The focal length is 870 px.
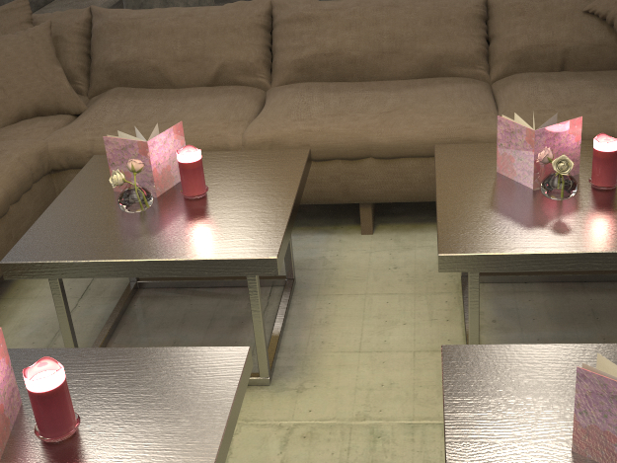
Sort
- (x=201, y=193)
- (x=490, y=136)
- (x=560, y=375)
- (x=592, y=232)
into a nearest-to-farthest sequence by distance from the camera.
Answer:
(x=560, y=375) → (x=592, y=232) → (x=201, y=193) → (x=490, y=136)

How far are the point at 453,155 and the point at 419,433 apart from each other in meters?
0.80

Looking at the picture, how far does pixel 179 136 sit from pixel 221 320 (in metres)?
0.55

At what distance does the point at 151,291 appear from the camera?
271cm

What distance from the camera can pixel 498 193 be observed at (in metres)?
2.18

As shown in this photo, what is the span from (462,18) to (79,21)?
4.66 feet

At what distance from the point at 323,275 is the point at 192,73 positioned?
0.97 meters

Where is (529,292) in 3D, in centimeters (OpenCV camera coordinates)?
(64, 18, 252)

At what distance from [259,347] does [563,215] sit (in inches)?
31.8

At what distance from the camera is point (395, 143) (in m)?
2.72

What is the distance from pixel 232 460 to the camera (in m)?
2.00

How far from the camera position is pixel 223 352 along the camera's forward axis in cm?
166

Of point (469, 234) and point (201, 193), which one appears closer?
point (469, 234)

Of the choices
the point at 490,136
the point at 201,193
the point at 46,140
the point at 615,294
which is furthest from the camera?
the point at 46,140

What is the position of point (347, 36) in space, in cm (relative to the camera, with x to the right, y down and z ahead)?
(14, -69, 307)

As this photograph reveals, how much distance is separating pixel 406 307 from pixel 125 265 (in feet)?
2.82

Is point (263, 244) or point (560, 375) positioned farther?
point (263, 244)

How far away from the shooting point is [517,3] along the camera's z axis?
9.90 feet

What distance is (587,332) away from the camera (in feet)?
7.62

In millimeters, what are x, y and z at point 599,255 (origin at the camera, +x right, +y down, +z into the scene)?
(635, 52, 1880)

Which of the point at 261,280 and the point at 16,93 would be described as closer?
the point at 261,280

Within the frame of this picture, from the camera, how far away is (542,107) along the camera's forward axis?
2732mm

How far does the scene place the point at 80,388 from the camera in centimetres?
160
